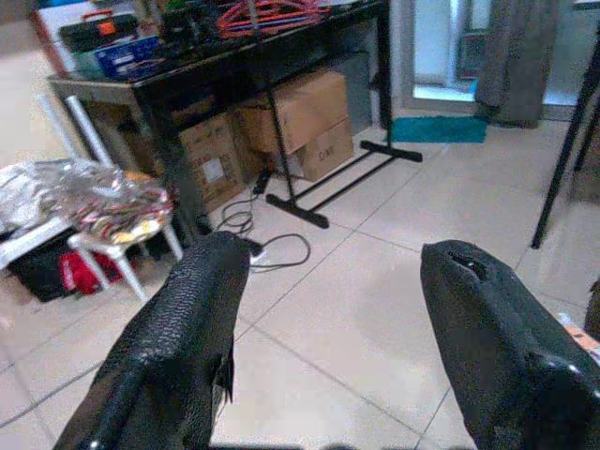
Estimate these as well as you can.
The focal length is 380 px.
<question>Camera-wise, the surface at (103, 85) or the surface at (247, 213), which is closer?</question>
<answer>The surface at (103, 85) sits closer.</answer>
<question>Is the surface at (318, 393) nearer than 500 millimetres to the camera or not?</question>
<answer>No.</answer>
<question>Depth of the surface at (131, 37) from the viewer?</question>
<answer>It's about 1394 millimetres away.</answer>
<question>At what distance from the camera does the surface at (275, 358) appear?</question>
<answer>Roughly 1044 millimetres.</answer>
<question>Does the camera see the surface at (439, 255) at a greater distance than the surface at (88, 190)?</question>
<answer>No.</answer>
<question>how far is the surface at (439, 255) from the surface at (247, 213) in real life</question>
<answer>About 1567 millimetres, straight-line.</answer>
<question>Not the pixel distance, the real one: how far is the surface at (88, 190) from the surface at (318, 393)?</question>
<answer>Somewhere around 845 millimetres.</answer>
